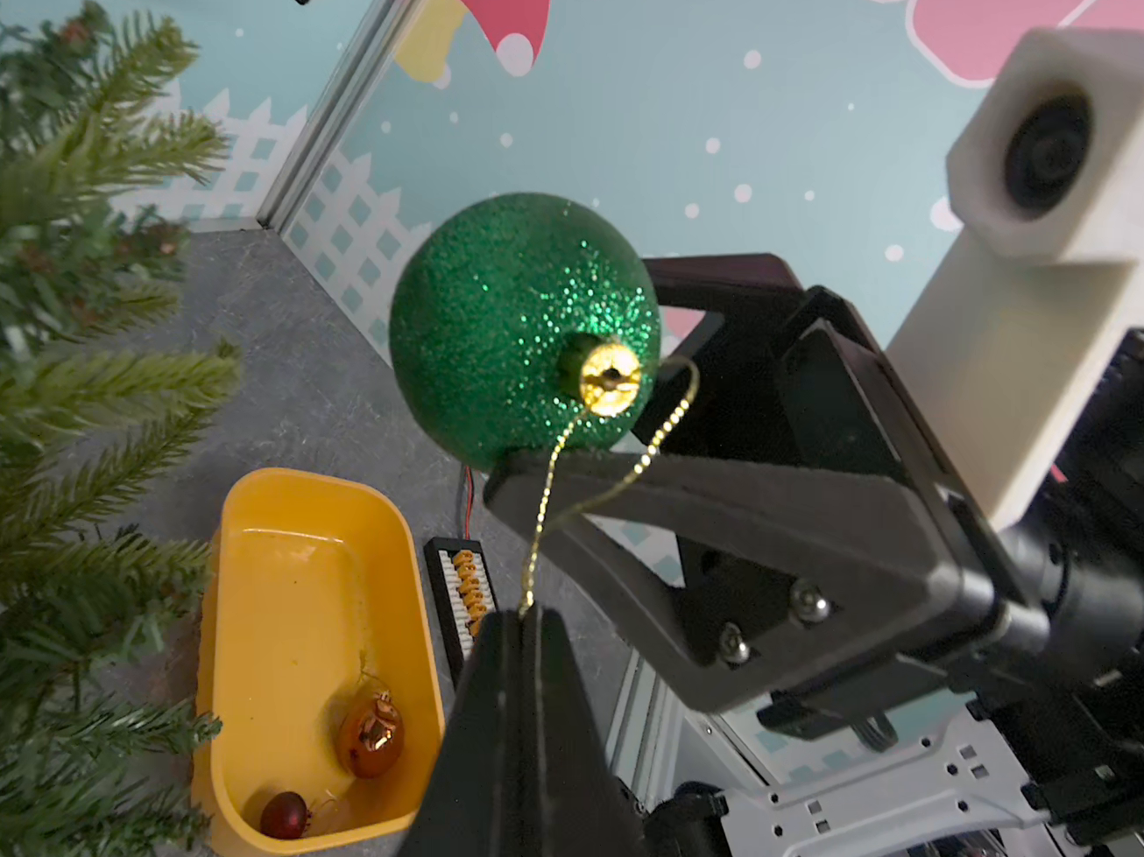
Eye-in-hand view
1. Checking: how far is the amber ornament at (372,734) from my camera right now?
Around 44.1 centimeters
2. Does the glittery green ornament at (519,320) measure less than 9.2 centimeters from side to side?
Yes
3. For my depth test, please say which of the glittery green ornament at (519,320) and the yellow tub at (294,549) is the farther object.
The yellow tub
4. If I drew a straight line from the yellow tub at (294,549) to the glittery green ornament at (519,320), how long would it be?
Around 49.5 centimeters
